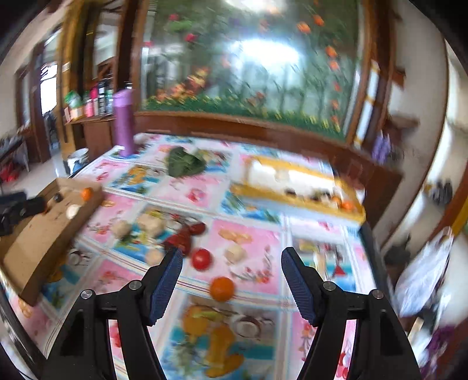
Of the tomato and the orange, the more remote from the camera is the tomato.
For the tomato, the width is 3.1 cm.
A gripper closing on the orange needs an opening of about 3.2 cm.
